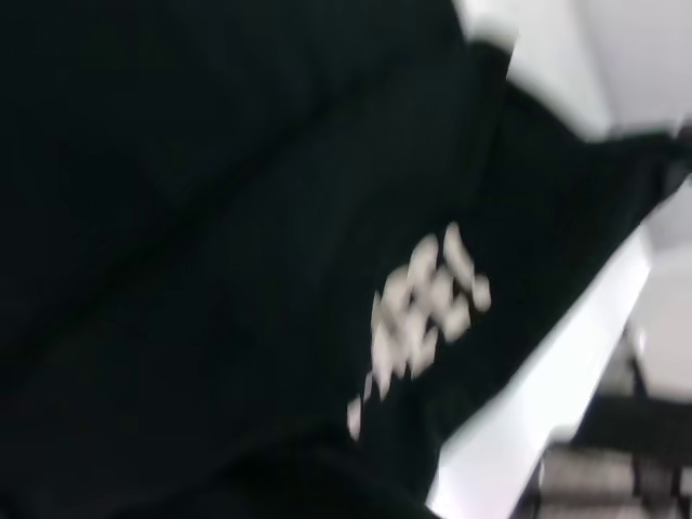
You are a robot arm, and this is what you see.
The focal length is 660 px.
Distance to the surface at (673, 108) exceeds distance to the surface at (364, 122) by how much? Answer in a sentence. The depth gap between the surface at (364, 122) and the farther surface at (673, 108) is 32.4 centimetres.
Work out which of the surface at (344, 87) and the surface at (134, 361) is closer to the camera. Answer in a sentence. Between the surface at (344, 87) and the surface at (134, 361), the one that comes first in depth is the surface at (134, 361).
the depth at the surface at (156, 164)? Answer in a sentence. The distance between the camera and the surface at (156, 164) comes out to 29.5 centimetres.
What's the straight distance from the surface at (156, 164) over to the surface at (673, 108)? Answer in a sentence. Taking depth into account, the surface at (156, 164) and the surface at (673, 108) are 65.0 centimetres apart.
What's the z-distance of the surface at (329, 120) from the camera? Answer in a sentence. Relative to the camera, the surface at (329, 120) sits at a depth of 39.2 centimetres.
